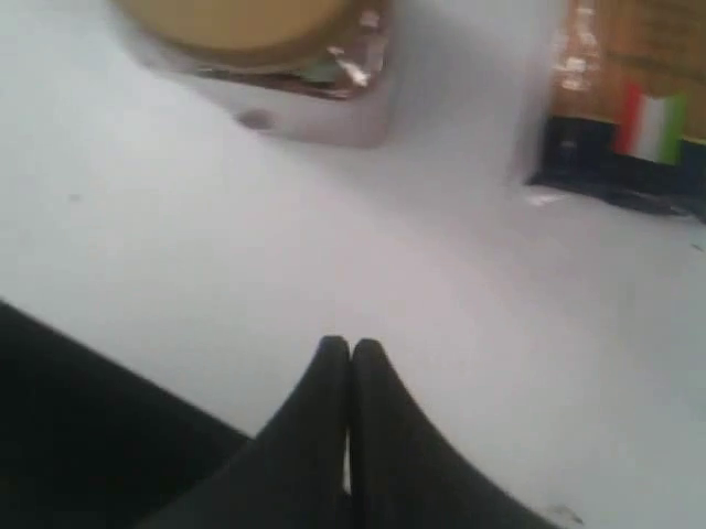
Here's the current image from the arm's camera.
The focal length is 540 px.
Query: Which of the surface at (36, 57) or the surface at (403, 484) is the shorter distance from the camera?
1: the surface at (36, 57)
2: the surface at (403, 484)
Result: 2
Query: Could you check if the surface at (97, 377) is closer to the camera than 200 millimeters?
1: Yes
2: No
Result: 2
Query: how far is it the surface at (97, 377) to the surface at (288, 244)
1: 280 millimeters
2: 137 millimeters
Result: 2
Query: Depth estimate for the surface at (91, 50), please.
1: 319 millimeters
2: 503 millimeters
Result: 1
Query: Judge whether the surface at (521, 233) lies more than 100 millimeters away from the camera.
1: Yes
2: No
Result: 1
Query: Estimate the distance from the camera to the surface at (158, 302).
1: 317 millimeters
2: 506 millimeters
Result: 1
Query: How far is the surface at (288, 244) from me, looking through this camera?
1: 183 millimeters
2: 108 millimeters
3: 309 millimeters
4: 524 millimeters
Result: 3
